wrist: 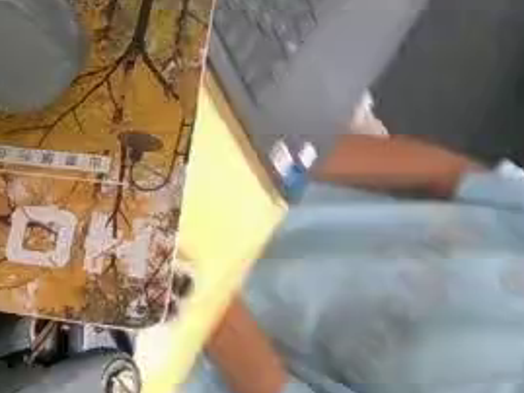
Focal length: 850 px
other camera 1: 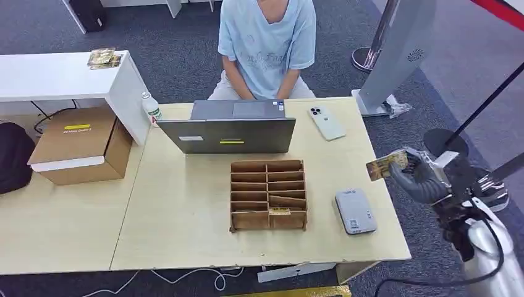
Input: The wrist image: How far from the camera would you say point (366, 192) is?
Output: 100.0 centimetres.
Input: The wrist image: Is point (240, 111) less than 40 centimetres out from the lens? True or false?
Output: False.
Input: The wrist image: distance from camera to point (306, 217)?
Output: 98.1 centimetres.
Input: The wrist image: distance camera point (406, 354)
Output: 88.5 centimetres.
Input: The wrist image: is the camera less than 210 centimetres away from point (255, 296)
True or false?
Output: True.
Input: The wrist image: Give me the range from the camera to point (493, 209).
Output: 97.6 centimetres.
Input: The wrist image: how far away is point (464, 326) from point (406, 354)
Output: 6.2 centimetres.
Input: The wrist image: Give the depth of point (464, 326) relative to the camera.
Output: 88.8 centimetres.
